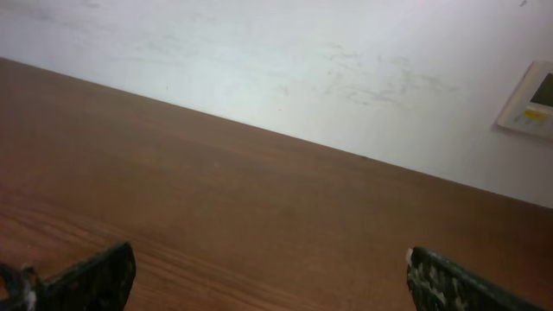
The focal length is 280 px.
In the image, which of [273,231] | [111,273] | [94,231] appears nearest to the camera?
[111,273]

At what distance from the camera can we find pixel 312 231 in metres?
0.377

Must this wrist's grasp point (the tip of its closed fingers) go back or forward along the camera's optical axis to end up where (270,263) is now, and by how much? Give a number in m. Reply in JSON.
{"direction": "forward", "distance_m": 0.221}

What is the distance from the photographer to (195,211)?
14.33 inches

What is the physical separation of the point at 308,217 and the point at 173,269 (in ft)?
0.635

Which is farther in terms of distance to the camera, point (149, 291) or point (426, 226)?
point (426, 226)

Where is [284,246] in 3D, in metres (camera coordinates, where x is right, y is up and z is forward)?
(0.013, -0.112, 0.343)

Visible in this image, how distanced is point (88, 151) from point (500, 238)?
67.7 cm

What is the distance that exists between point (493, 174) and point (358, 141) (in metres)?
0.291

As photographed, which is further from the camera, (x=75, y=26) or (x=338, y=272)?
(x=75, y=26)

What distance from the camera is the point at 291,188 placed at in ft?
1.502

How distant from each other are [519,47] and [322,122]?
36.8 cm

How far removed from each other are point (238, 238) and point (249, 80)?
374 millimetres

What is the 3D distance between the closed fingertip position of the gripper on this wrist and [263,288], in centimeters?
21.7

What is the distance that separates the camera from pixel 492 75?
20.23 inches

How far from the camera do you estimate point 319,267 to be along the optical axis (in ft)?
1.067

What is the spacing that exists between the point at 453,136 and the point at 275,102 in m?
0.377

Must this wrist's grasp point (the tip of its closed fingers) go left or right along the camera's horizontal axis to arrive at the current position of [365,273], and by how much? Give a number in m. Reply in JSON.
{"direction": "right", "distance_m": 0.108}

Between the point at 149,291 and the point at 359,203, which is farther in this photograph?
the point at 359,203

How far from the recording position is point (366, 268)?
33.9 cm

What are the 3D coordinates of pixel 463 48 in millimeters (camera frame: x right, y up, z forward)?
(345, 193, 505)

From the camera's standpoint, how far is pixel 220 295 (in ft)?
0.885

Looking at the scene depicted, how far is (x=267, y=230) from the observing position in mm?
361

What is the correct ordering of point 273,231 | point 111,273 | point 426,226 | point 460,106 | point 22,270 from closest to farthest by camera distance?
point 111,273, point 22,270, point 273,231, point 426,226, point 460,106

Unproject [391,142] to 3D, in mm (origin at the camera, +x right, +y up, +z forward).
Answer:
(254, 26, 604)

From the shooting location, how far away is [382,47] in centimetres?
53.0

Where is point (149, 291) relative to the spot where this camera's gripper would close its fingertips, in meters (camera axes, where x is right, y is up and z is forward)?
(-0.116, -0.092, 0.163)
